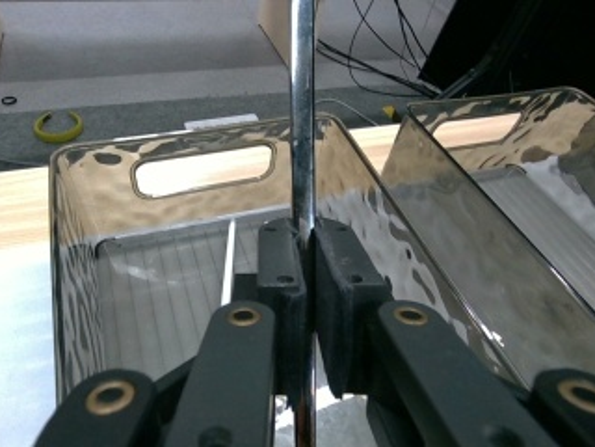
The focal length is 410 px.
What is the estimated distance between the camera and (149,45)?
1695mm

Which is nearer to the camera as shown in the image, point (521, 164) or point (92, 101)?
point (521, 164)

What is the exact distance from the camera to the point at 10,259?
22.7 cm

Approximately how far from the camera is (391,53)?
1.936m

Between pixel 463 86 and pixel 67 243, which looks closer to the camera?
pixel 67 243

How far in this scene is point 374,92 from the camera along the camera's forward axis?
5.645ft

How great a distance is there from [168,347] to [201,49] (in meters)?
1.774

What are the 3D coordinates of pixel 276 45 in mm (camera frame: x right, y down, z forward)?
(-100, -810, 1834)

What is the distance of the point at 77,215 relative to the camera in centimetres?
20.8

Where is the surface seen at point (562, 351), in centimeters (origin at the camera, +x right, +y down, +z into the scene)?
(11.9, 5.8, 19.0)

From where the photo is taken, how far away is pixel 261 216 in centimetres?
28.0

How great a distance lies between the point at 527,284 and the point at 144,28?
6.556ft

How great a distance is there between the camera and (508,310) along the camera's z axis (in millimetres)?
214

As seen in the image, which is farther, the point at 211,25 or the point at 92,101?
the point at 211,25

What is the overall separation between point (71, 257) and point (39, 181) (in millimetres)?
160

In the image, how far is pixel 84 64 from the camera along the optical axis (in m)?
1.531

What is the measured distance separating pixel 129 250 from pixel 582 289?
0.302m

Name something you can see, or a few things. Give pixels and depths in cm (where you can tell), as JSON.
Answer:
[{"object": "chopstick", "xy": [302, 112]}, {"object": "bin", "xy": [183, 176], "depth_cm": 23.8}]
